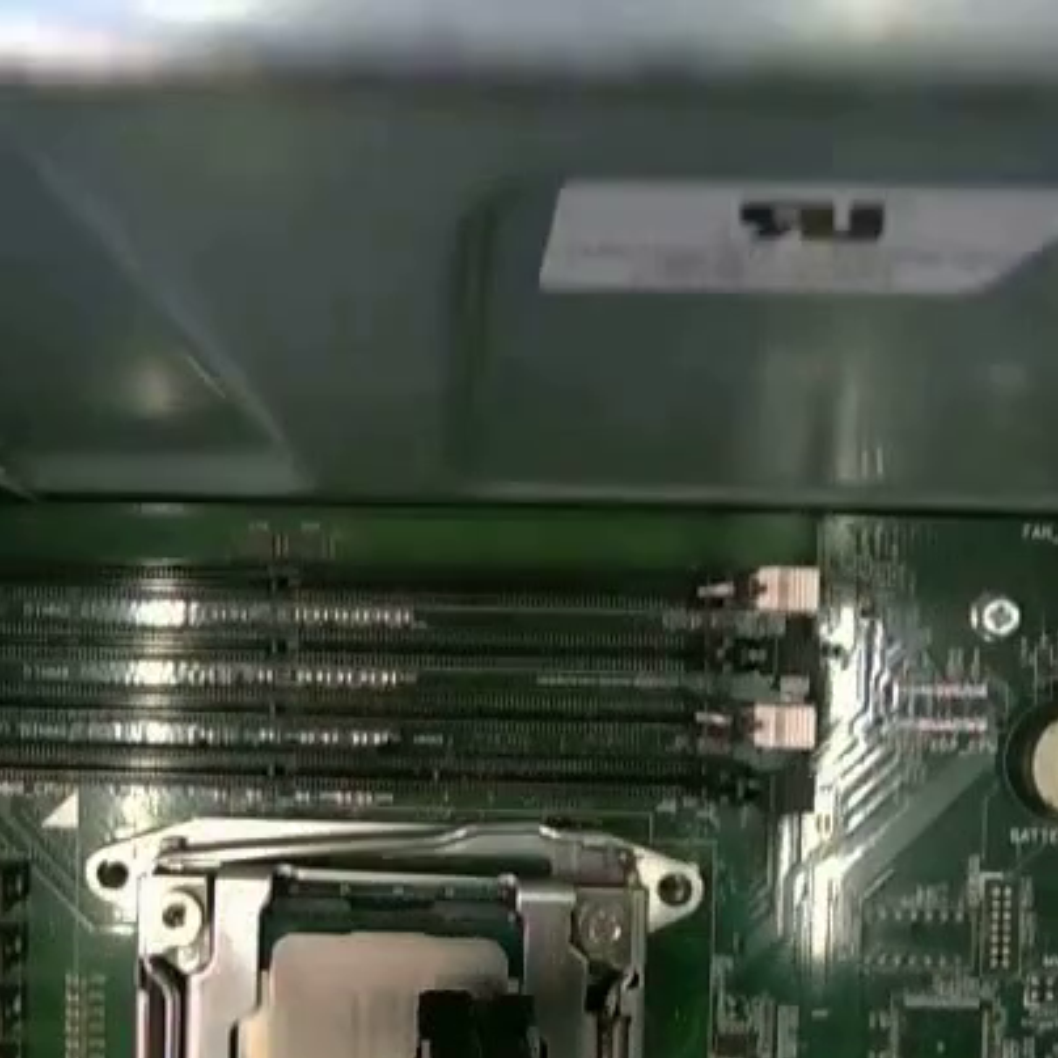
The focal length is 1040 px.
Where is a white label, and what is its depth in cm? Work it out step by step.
Pixel: (627, 237)
Opposite edges: (551, 235), (1054, 242)
Size in the image = sqrt((1054 - 551)^2 + (242 - 235)^2) = 503 px
Actual size ≈ 3.0 cm
Distance from the camera = focal length * actual size / size in the image = 1040 * 3.0 / 503 = 6.2 cm
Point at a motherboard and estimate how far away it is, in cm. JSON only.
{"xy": [928, 758], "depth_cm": 17.2}
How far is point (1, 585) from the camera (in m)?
0.174
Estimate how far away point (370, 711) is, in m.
0.173
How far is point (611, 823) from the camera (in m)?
0.172
